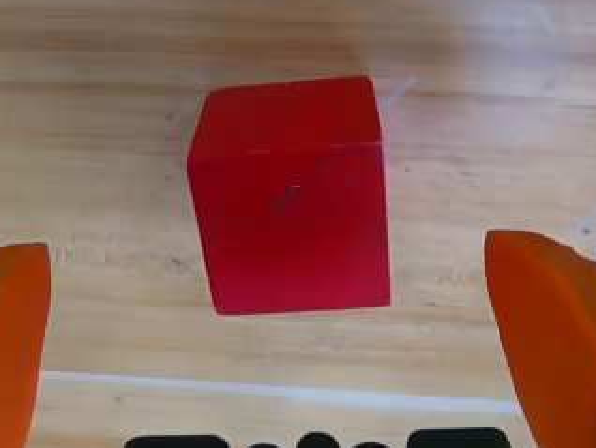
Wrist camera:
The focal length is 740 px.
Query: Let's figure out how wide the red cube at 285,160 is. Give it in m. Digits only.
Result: 0.038
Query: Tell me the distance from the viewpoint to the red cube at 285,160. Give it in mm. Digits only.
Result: 147
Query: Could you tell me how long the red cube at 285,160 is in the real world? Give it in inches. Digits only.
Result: 2.1
